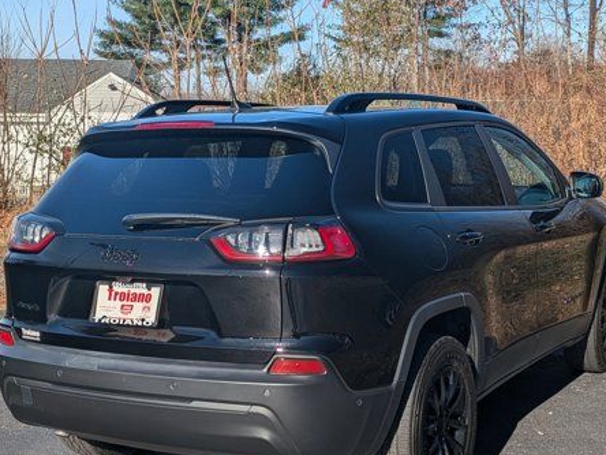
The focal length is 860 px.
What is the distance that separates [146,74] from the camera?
15408 millimetres

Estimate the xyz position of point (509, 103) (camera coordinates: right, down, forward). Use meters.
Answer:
(3.45, -2.07, 14.39)

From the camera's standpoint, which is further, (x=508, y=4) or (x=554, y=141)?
(x=508, y=4)

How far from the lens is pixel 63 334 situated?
11.2 feet

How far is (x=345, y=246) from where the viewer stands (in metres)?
3.21

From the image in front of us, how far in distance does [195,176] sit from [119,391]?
0.90m

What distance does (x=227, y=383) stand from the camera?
121 inches

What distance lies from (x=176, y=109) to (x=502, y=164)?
1.79 meters

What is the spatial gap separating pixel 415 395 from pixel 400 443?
0.20 metres

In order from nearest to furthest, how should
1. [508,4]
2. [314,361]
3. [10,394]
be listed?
[314,361] < [10,394] < [508,4]

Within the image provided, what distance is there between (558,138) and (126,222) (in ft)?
36.4

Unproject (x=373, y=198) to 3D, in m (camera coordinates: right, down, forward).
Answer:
(0.28, -0.12, 3.48)

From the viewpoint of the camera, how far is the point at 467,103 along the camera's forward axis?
4.97m

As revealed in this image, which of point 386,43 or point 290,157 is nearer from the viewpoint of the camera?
point 290,157

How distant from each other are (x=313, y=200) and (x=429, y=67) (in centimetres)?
1221

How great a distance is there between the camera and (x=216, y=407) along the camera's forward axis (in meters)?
3.11

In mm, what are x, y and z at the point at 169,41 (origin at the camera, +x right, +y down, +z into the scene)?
(-2207, -3075, 14310)

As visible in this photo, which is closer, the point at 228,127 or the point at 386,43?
the point at 228,127

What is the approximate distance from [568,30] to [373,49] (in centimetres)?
395

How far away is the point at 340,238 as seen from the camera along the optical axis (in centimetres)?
320

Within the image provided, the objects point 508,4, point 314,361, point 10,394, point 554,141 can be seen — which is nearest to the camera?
point 314,361

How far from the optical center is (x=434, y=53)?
1542cm

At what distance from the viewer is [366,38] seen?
572 inches
